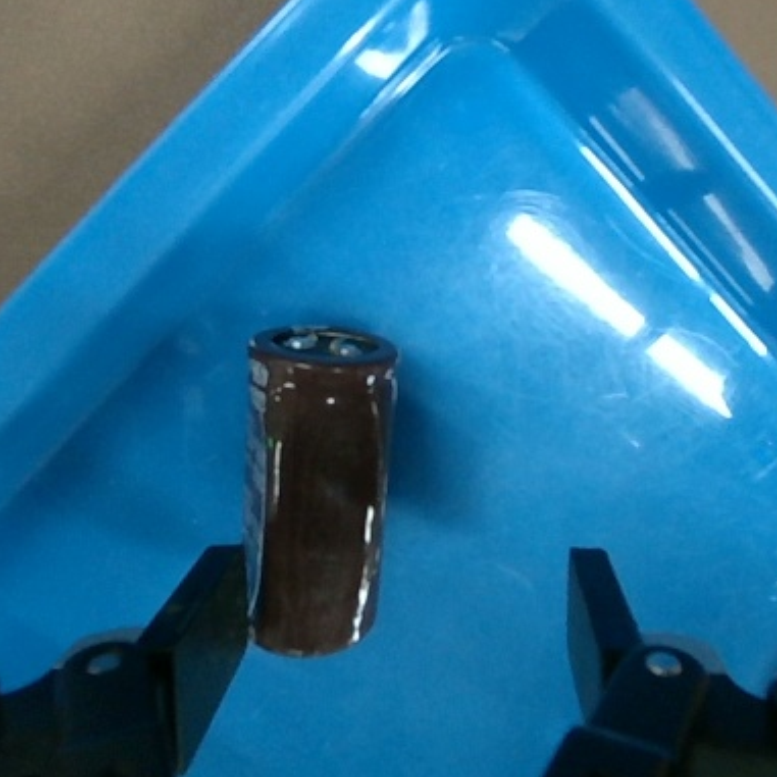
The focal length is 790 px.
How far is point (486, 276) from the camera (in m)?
0.173
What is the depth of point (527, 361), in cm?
17.9
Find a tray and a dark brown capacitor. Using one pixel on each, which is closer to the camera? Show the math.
Tray: pixel (492, 153), depth ≈ 16.7 cm
Dark brown capacitor: pixel (319, 382), depth ≈ 14.0 cm
Compare the depths: 14.0 < 16.7
Closer to the camera: dark brown capacitor
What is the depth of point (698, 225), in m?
0.171
